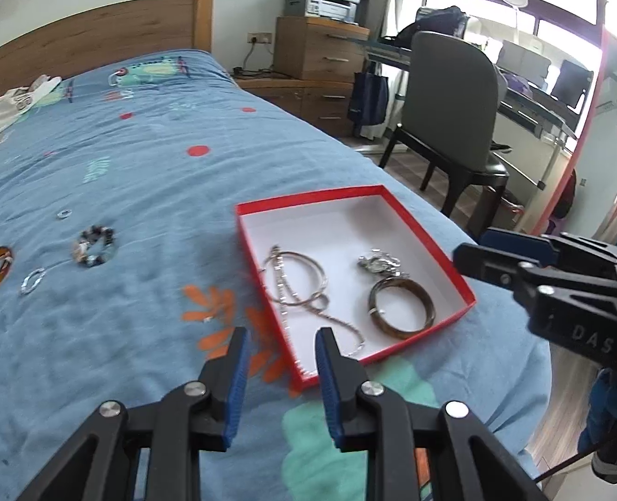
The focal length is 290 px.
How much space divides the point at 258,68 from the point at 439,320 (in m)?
1.976

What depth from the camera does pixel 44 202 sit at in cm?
31.3

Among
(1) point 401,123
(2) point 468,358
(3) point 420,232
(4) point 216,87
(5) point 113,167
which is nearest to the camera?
(2) point 468,358

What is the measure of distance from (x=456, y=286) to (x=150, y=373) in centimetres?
31.6

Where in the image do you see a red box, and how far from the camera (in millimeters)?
[311, 194], 343 millimeters

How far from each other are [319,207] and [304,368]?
8.09 inches

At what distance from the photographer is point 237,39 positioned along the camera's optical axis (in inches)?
56.42

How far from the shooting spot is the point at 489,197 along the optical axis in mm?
1158

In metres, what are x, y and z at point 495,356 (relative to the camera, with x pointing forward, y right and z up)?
(0.247, 0.208, -0.112)

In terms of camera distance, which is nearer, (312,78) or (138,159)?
(138,159)

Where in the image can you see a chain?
[281,276]

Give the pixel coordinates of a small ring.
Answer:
[63,214]

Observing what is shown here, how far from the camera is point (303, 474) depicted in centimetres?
16.1

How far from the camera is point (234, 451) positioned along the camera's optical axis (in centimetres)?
16.7

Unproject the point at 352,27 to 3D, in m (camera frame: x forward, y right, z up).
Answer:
(1.363, 0.309, 1.390)

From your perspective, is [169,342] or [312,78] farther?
[312,78]

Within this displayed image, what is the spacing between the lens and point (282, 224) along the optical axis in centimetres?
34.8

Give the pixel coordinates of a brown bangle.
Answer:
[401,313]

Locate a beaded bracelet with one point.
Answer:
(97, 248)

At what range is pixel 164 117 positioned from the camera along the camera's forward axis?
24.23 inches

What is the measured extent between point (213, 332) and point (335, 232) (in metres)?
0.193

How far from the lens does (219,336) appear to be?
0.231 metres
